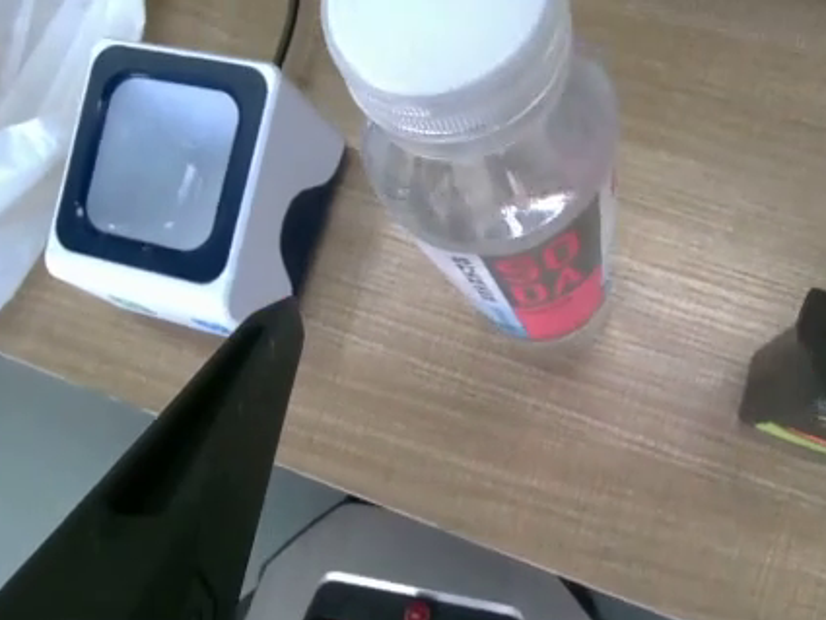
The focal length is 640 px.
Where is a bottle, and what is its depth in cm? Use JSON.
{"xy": [481, 175], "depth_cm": 11.4}
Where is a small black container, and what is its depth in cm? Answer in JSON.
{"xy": [786, 387], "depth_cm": 20.7}
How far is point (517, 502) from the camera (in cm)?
27.6
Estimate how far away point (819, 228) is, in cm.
27.0
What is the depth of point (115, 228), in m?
0.269
